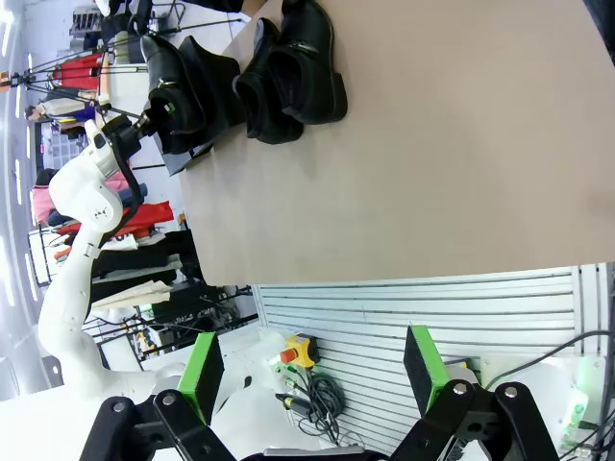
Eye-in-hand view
Q1. Is the point at (258, 126) less than 30 inches out from the lens? Return a boolean.
A1. true

Q2. Let me know the depth of the point at (159, 95).
A2. approximately 24.9 inches

Q3. For my depth test, please say which of the point at (439, 251) and the point at (179, 264) is the farther object.
A3. the point at (179, 264)

Q4. 10 inches: is the point at (606, 279) farther than that from the camera? Return a boolean.
A4. true

Q5. What is the distance between the camera and the point at (490, 165)?
A5. approximately 14.8 inches

Q6. what is distance of the point at (13, 299) to the camera
A6. approximately 134.3 inches

Q7. Quick check: how far is the point at (258, 126) from the point at (439, 251)?
A7. approximately 14.2 inches

